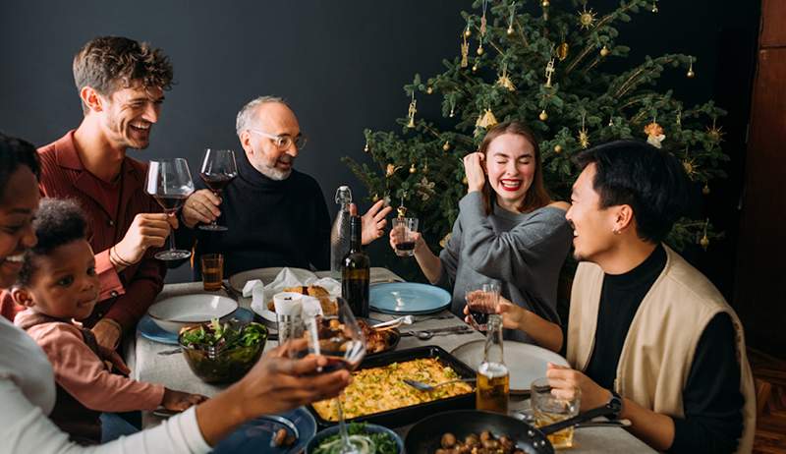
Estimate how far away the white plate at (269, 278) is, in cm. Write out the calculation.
Opposite edges: (230, 285), (312, 271)
Physical span parallel to the image plane ≈ 30.2 cm
Apparent span = sqrt((312 - 230)^2 + (285 - 271)^2) = 83 px
Focal length ≈ 620 px
Depth = focal length * physical span / apparent span = 620 * 30.2 / 83 = 225.6 cm
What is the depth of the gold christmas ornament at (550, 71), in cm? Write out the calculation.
Opposite edges: (551, 58), (549, 87)
Physical span parallel to the image plane ≈ 15.5 cm
Apparent span = sqrt((551 - 549)^2 + (87 - 58)^2) = 29 px
Depth = focal length * physical span / apparent span = 620 * 15.5 / 29 = 331.4 cm
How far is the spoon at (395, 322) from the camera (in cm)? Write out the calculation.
Opposite edges: (371, 327), (414, 318)
Physical span parallel to the image plane ≈ 11.9 cm
Apparent span = sqrt((414 - 371)^2 + (327 - 318)^2) = 44 px
Depth = focal length * physical span / apparent span = 620 * 11.9 / 44 = 167.7 cm
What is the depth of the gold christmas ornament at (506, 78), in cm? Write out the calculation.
Opposite edges: (503, 63), (512, 91)
Physical span parallel to the image plane ≈ 15.4 cm
Apparent span = sqrt((512 - 503)^2 + (91 - 63)^2) = 29 px
Depth = focal length * physical span / apparent span = 620 * 15.4 / 29 = 329.2 cm
